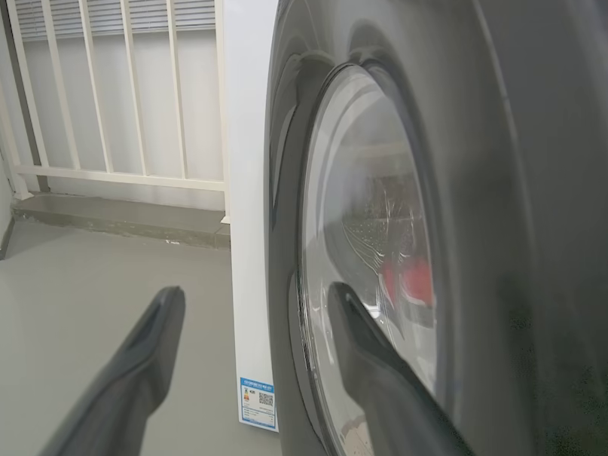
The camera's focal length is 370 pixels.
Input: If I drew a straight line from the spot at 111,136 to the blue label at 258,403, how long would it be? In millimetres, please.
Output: roughly 1360 mm
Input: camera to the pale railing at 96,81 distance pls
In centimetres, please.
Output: roughly 143.6 cm
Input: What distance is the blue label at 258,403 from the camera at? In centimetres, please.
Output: roughly 65.3 cm
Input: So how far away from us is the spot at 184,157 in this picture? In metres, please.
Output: roughly 1.506 m
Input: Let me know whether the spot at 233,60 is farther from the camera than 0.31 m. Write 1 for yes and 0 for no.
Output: 1
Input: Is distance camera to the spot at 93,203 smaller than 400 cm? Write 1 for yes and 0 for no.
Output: 1
